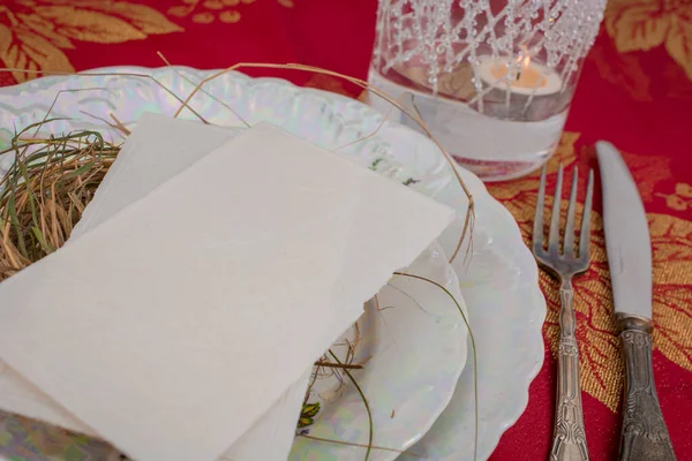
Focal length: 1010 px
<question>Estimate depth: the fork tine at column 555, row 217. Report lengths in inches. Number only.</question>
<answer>18.5</answer>
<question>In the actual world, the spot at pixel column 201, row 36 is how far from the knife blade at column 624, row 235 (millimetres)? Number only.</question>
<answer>253</answer>
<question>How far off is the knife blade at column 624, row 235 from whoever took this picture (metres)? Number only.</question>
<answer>0.466</answer>
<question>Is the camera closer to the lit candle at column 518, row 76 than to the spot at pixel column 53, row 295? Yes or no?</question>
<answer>no</answer>
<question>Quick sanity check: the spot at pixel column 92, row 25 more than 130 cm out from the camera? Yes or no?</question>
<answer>no</answer>
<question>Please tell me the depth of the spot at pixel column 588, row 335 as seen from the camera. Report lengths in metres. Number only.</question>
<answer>0.432</answer>
